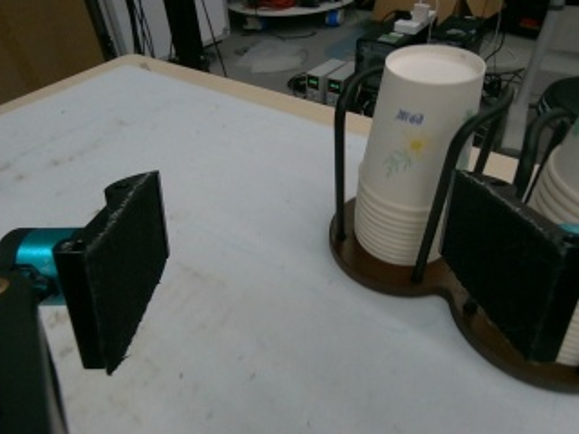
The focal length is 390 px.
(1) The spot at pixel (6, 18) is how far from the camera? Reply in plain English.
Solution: The range from the camera to the spot at pixel (6, 18) is 153.1 centimeters.
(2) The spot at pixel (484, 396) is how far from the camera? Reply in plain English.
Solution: The range from the camera to the spot at pixel (484, 396) is 22.5 centimeters.
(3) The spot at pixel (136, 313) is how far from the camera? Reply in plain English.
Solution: The range from the camera to the spot at pixel (136, 313) is 8.8 centimeters.
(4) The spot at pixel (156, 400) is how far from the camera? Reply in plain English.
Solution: The range from the camera to the spot at pixel (156, 400) is 22.9 centimeters.
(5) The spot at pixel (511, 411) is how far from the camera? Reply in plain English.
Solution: The range from the camera to the spot at pixel (511, 411) is 21.9 centimeters.
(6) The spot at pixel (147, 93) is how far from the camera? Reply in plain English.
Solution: The range from the camera to the spot at pixel (147, 93) is 55.3 centimeters.
